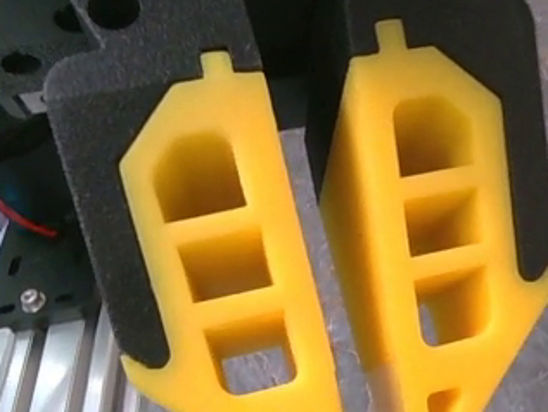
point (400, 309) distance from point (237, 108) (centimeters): 3
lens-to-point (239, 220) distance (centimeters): 9
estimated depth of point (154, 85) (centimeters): 9
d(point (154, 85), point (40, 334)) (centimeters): 34
